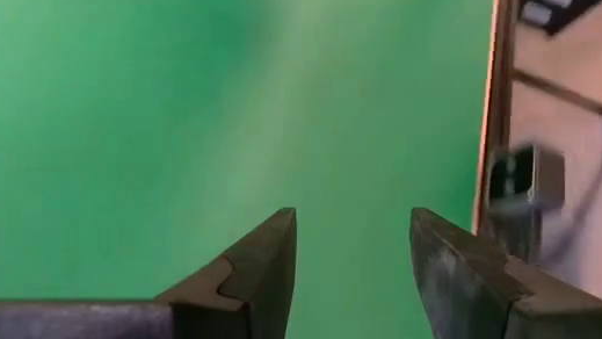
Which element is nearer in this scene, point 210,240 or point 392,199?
point 210,240

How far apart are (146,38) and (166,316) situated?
0.273m

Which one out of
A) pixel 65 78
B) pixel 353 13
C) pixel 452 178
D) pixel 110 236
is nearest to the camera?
pixel 110 236

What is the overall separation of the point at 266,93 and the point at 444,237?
8.30 inches

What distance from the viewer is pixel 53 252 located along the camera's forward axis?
217 mm

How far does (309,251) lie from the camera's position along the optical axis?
0.799ft

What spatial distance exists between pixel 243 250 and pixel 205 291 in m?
0.018

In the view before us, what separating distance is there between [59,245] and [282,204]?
0.422 feet

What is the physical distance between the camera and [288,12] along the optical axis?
30.1 centimetres

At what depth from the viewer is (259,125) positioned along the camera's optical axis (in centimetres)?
26.4

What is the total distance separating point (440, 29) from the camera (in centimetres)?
32.9

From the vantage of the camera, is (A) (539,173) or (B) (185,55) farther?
(B) (185,55)

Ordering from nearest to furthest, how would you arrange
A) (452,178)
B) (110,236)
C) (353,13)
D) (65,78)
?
1. (110,236)
2. (65,78)
3. (452,178)
4. (353,13)

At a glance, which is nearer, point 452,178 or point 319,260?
point 319,260

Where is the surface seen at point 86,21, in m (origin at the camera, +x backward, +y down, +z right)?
(-0.263, -0.102, -0.147)

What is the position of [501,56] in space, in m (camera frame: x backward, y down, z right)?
(-0.331, -0.104, 0.184)

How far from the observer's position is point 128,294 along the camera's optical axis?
21.7cm

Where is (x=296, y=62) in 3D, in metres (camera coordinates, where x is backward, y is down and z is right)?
(-0.287, -0.082, -0.003)

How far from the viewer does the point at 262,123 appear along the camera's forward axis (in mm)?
265

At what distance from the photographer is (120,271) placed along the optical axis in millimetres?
220

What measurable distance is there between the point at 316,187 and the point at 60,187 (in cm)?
15.4

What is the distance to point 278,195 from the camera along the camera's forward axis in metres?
0.251

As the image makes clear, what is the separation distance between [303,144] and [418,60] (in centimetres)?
13.0
